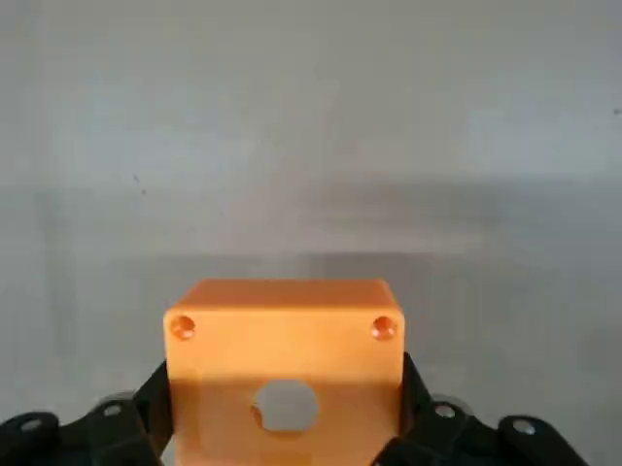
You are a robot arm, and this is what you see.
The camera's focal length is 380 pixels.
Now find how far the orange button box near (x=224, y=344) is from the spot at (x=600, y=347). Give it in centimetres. ~26.7 centimetres
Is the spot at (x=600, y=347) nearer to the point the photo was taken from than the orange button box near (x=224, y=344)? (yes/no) No.
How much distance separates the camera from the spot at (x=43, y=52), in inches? Somewhere near 9.2 inches.
